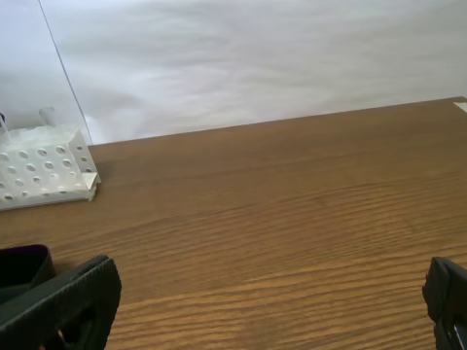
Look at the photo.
fingertips to the white translucent rack at (26, 165), forward component along the gripper's pointing direction only in cm? Roughly is fine. Tell me briefly.

Something like 26 cm.

